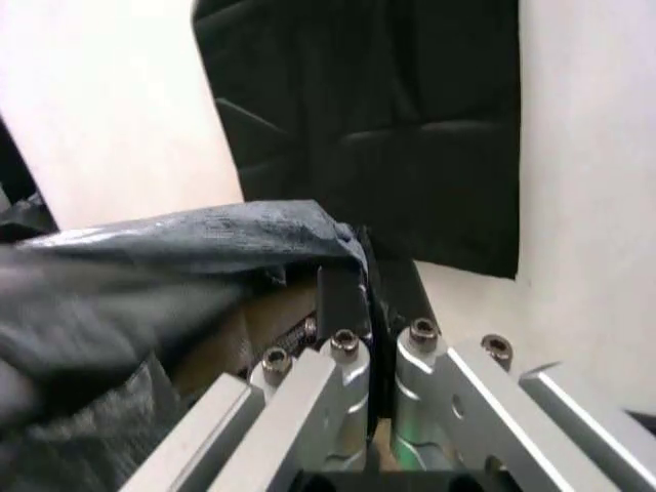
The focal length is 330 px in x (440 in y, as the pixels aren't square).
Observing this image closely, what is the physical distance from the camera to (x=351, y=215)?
14.47 inches

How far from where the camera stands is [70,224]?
69.2cm

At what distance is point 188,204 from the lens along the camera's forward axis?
51.9 cm

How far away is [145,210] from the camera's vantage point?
57.0 centimetres
